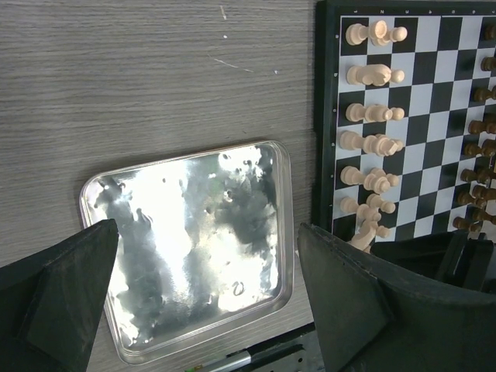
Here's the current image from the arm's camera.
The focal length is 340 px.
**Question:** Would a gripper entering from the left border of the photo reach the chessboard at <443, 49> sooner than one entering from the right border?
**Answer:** No

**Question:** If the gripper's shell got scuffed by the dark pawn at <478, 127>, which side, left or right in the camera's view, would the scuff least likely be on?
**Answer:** Left

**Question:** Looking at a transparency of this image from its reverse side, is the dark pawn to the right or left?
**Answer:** Left

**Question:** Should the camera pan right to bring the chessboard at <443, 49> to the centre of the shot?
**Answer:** Yes

